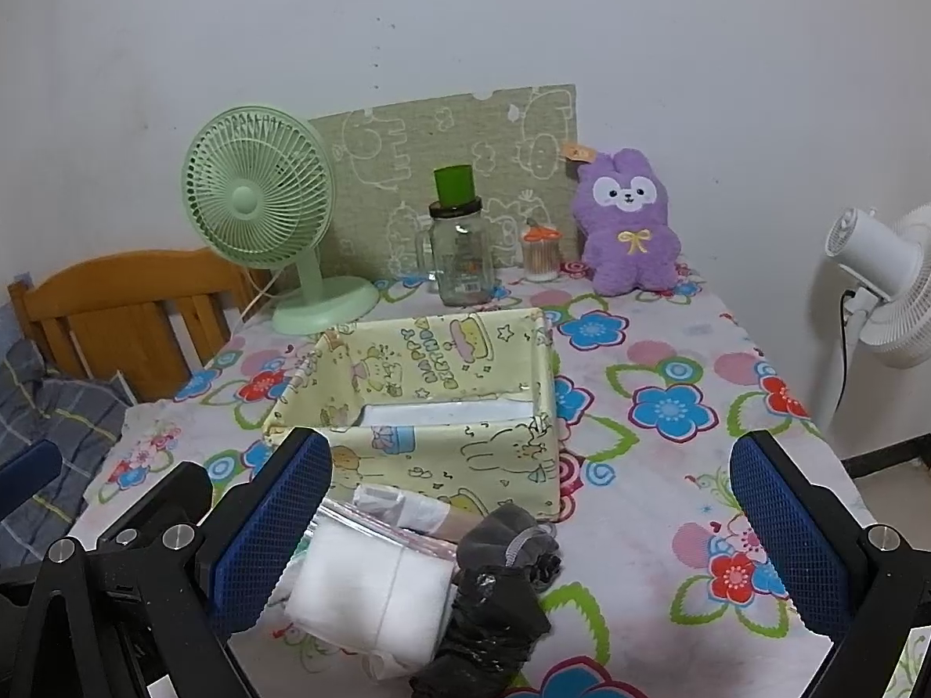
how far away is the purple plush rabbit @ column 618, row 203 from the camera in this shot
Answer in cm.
65.0 centimeters
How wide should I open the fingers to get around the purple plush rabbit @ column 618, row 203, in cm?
12.0 centimeters
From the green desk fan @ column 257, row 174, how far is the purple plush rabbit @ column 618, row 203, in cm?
47.1 centimeters
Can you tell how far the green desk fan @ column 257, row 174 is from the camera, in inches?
19.5 inches
